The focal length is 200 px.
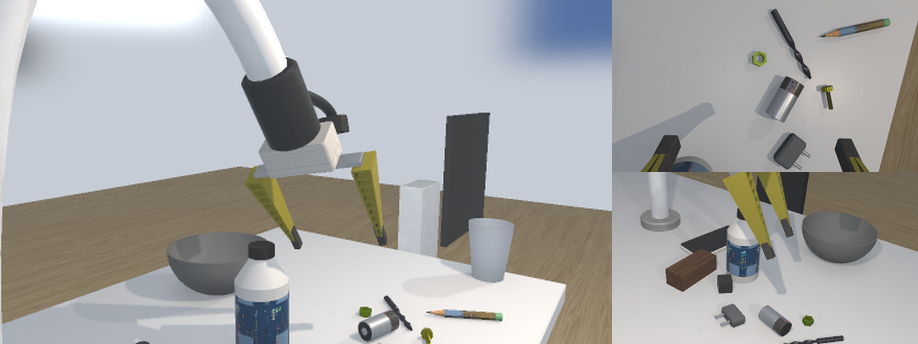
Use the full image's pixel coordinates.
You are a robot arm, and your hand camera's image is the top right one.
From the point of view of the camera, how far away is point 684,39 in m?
0.23

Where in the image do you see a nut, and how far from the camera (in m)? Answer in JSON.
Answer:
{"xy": [763, 57], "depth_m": 0.244}

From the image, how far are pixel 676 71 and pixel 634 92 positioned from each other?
5.1 cm

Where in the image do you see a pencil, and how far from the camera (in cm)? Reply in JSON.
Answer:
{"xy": [858, 28], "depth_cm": 26.3}

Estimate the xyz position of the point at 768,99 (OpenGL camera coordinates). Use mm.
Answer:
(5, -17, -256)

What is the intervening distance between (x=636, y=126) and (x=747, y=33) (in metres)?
0.17

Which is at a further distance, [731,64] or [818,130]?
[818,130]

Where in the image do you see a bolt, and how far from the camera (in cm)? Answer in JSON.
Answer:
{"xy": [828, 95], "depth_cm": 26.1}

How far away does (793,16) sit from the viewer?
0.837ft

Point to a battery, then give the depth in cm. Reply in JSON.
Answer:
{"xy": [784, 99], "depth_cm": 23.3}

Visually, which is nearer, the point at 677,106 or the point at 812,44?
the point at 677,106

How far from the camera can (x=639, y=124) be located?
0.23 meters

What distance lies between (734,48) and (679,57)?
63mm

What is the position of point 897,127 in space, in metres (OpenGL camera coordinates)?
(0.752, -0.237, -1.148)

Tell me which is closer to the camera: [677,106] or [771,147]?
[677,106]

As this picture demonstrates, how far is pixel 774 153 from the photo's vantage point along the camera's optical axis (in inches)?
10.30

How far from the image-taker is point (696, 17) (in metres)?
0.23

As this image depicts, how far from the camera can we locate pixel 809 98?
0.27 meters

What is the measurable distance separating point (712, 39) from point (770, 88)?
0.300 ft

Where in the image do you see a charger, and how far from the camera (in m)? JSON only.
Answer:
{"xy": [790, 152], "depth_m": 0.249}

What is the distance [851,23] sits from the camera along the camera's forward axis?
0.27 meters

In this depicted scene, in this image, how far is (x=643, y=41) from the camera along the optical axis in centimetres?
22.4
